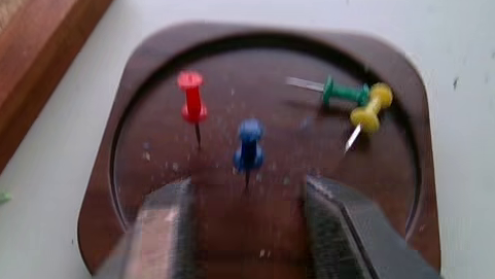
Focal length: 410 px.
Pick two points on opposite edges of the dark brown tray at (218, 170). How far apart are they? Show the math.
Actual size ≈ 9.1 cm
Opposite edges: (96, 161), (433, 186)
Size in pixels = √((433 − 96)² + (186 − 161)²) = 338 px
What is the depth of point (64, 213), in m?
0.119
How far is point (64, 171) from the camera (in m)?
0.125
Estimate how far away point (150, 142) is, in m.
0.117
